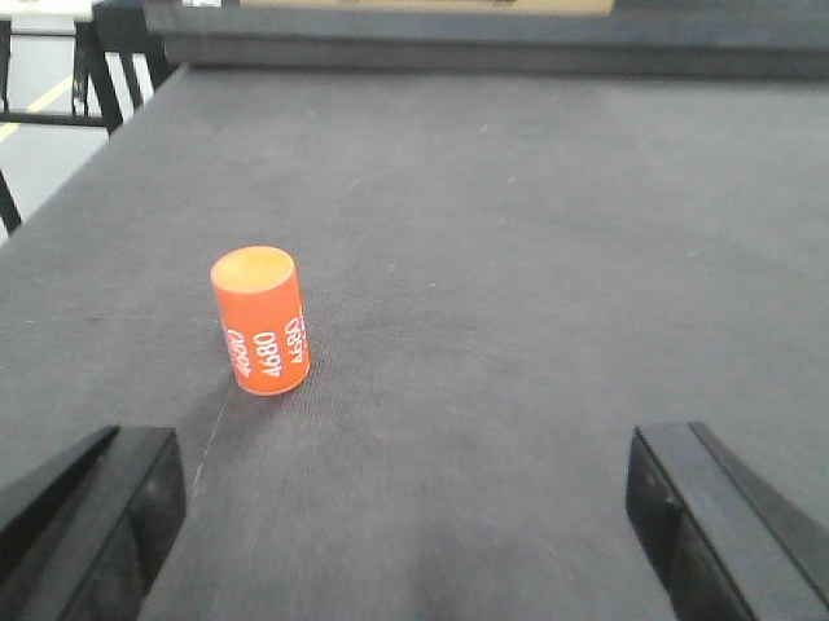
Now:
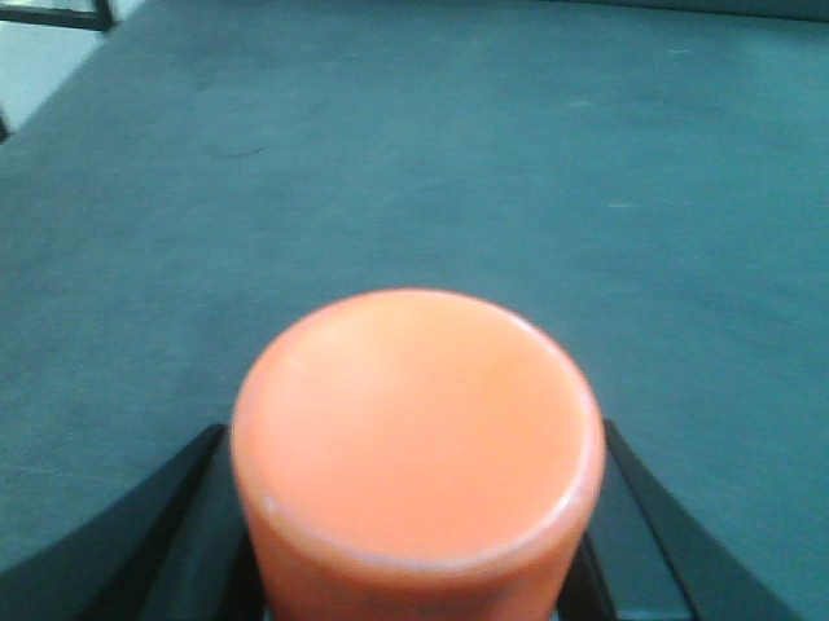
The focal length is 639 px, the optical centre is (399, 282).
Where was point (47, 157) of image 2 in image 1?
[114, 171]
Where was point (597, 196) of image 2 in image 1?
[495, 175]
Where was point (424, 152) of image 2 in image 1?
[379, 158]
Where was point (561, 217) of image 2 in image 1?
[471, 187]
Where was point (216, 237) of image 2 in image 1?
[241, 206]
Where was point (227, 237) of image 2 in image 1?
[248, 205]
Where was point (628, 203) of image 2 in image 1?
[516, 178]
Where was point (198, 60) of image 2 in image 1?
[214, 115]
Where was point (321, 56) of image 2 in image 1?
[303, 109]
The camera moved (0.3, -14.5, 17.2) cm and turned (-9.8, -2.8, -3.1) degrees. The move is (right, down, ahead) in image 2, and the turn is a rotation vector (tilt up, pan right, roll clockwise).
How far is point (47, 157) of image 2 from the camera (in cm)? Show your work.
In image 1: (114, 171)
Lens distortion: small
Corrected for the turn = (114, 171) rotated by (9.8, 2.8, 3.1) degrees = (148, 42)
Disparity in y = 42 - 157 = -115 px
Pixels from centre = 42 - 282 = -240 px
Depth = (focal length * move down - pixels from centre * move ahead) / disparity = (639 * (-14.5) - (-240) * 17.2) / (-115) = (-9265.5 - (-4128)) / (-115) = -5137.5 / (-115) = 44.7 cm
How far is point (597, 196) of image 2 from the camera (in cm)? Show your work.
In image 1: (495, 175)
Lens distortion: small
Corrected for the turn = (495, 175) rotated by (9.8, 2.8, 3.1) degrees = (541, 63)
Disparity in y = 63 - 196 = -133 px
Pixels from centre = 63 - 282 = -219 px
Depth = (focal length * move down - pixels from centre * move ahead) / disparity = (639 * (-14.5) - (-219) * 17.2) / (-133) = (-9265.5 - (-3766.8)) / (-133) = -5498.7 / (-133) = 41.3 cm
